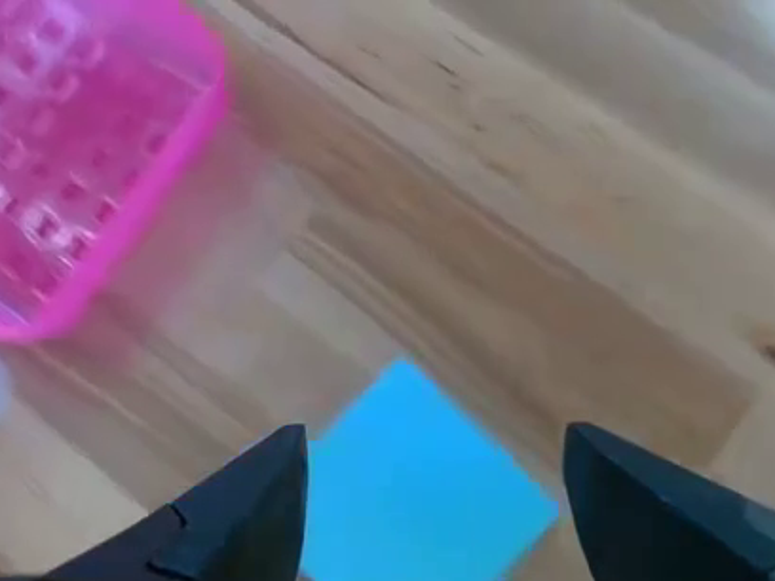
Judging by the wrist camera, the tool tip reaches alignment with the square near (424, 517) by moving down.
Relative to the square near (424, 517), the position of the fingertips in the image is higher.
